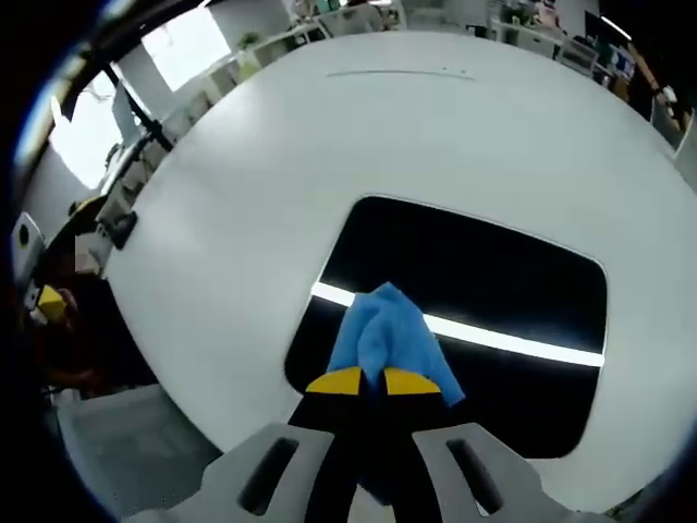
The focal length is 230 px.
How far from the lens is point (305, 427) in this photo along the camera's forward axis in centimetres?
6.3

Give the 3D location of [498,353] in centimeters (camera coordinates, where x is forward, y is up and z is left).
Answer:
(11.9, -5.4, -8.6)

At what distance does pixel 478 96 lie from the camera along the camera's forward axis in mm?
237

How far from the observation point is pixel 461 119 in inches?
8.50

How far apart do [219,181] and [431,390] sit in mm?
335

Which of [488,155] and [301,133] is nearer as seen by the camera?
[488,155]

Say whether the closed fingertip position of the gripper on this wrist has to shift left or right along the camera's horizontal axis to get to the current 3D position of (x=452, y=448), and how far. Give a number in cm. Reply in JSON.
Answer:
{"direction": "right", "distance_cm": 1.9}

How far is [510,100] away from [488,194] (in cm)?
23.3

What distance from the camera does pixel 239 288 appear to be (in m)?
0.181

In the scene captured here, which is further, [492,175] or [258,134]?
[258,134]

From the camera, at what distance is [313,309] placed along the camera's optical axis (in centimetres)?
15.6

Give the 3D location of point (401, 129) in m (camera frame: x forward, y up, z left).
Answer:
(0.223, 0.155, -0.045)

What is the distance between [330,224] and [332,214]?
0.011 metres

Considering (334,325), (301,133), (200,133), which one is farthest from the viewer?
(200,133)

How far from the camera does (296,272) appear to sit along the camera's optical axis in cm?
17.4

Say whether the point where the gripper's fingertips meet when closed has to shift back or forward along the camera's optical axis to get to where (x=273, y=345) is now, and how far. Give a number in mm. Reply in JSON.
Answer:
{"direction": "forward", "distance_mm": 27}

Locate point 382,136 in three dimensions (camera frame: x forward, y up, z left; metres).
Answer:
(0.222, 0.142, -0.024)

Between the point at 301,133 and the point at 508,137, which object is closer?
the point at 508,137

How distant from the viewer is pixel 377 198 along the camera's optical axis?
0.183m

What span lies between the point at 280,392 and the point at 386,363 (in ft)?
0.285

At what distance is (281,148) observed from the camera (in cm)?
25.3

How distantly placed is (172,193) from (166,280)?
0.202 m

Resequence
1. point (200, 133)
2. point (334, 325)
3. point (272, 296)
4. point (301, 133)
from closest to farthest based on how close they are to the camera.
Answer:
point (334, 325), point (272, 296), point (301, 133), point (200, 133)

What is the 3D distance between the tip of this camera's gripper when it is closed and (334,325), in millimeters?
39

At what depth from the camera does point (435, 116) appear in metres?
0.225

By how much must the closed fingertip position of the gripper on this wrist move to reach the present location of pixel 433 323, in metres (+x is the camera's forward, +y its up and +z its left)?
(0.008, 0.020, -0.034)

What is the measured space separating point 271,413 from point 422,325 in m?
0.124
